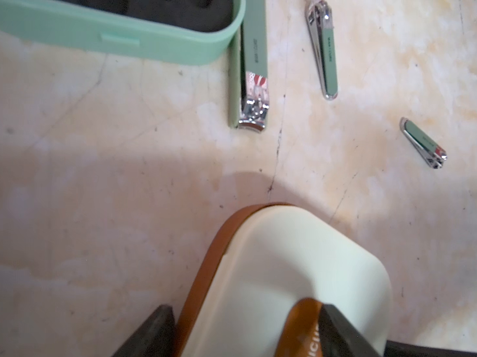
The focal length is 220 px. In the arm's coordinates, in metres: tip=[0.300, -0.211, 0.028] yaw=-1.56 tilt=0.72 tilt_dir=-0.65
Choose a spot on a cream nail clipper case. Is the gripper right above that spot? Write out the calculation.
Cream nail clipper case: pixel (285, 270)
Spot straight below the gripper: (244, 316)
Offset right in the picture: about 0.013 m
Offset up in the picture: about 0.020 m
Picture right, in the arm's axes = (cos(yaw), sin(yaw)) = (cos(-1.56), sin(-1.56)) = (0.011, -1.000)
Picture up, in the arm's axes = (-sin(yaw), cos(yaw)) = (1.000, 0.011)
Move = offset right * picture right + offset up * picture up = 0.013 * (0.011, -1.000) + 0.020 * (1.000, 0.011) = (0.020, -0.013) m
New position = tip + move = (0.300, -0.211) + (0.020, -0.013) = (0.320, -0.224) m
Distance to move = sqrt(0.020^2 + (-0.013)^2) = 0.024 m
Lined up (within 0.02 m)? 0.024 >= 0.02, so no
